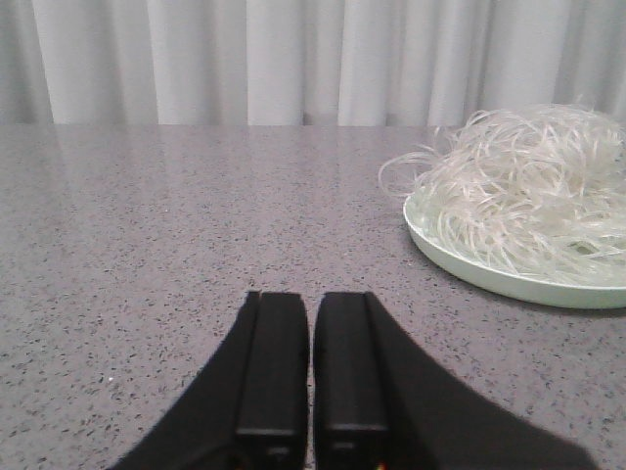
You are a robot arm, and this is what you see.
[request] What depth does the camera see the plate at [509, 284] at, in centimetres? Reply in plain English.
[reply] The depth is 27.6 cm.
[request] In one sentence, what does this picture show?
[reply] It shows a dark two-fingered gripper over a speckled surface, with a pale green dish piled with thin whitish strands off to the right.
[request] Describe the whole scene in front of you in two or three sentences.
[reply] A speckled grey-pink surface stretches back to a pale, vertically ribbed backdrop. On the right, a pale green round dish holds a tangled heap of thin, whitish translucent strands. Two dark gripper fingers reach in from the bottom of the picture.
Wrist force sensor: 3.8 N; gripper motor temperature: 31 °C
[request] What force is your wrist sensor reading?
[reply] 3.8 N
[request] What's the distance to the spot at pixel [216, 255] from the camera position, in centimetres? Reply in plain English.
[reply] About 33.6 cm.
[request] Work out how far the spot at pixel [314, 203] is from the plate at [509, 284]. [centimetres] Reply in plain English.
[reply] I get 19.3 cm.
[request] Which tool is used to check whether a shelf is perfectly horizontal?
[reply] A spirit level
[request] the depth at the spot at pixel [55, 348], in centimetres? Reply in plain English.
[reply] About 24.6 cm from the camera.
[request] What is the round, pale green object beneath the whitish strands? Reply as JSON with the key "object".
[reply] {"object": "plate"}
